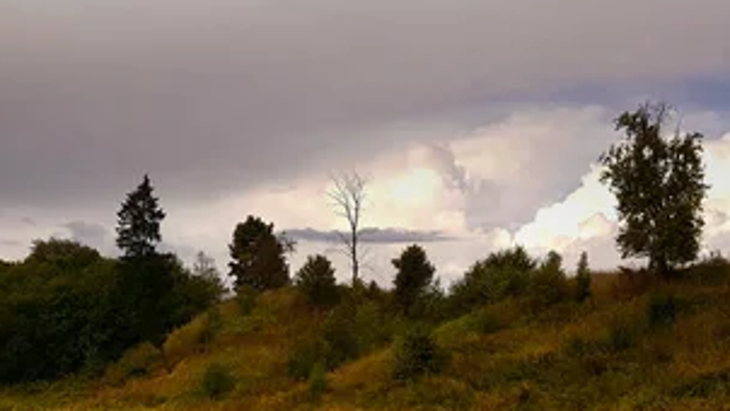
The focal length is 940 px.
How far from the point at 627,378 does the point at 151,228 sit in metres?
41.6

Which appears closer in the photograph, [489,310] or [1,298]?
[489,310]

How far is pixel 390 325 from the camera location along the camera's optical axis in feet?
154

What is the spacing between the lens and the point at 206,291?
242ft

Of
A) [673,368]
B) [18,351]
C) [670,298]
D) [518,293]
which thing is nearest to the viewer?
[673,368]

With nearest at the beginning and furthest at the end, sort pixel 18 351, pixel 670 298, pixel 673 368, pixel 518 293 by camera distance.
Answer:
pixel 673 368 < pixel 670 298 < pixel 518 293 < pixel 18 351

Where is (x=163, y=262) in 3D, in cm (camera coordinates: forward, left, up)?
(6647, 1452, -407)

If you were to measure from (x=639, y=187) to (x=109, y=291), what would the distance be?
39250mm

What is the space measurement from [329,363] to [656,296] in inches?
575

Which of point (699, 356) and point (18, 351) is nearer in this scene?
point (699, 356)

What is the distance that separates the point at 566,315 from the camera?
4123 cm

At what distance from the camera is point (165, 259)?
67.5m

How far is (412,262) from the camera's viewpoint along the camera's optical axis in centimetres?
5092

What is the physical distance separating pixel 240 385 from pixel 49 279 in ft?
109

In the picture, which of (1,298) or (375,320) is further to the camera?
(1,298)

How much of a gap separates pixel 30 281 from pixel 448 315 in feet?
122

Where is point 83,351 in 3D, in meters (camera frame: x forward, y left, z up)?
(62.26, 19.24, -9.98)

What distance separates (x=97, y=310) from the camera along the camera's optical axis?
208ft

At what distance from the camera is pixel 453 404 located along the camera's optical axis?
32.9m

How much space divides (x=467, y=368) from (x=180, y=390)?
16.7 metres

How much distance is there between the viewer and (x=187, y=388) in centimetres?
4616

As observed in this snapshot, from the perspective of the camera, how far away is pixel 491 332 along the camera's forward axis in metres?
41.8

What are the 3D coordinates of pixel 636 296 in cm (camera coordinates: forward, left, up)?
(4036, -1116, -382)
